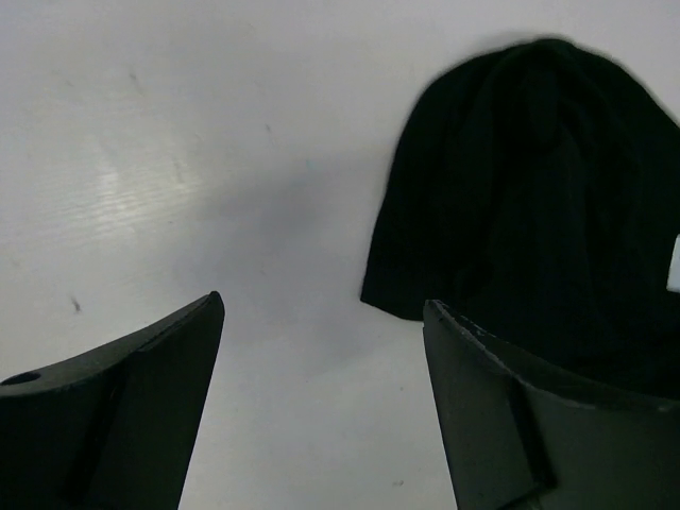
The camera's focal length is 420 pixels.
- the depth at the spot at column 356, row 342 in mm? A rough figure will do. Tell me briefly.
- About 319 millimeters from the camera.
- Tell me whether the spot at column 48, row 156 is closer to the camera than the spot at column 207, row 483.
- Yes.
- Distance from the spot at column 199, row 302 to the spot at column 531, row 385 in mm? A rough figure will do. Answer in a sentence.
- My estimate is 101 millimeters.
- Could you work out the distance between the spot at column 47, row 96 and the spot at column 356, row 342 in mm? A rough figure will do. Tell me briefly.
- Looks like 256 millimeters.
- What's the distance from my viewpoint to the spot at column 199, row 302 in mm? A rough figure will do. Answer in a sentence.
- I'd say 135 millimeters.
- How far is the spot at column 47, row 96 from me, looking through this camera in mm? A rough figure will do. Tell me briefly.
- Somewhere near 240 millimeters.
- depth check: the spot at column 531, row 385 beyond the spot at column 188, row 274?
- No.
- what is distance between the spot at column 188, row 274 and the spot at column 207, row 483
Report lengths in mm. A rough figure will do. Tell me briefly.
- roughly 154 millimeters
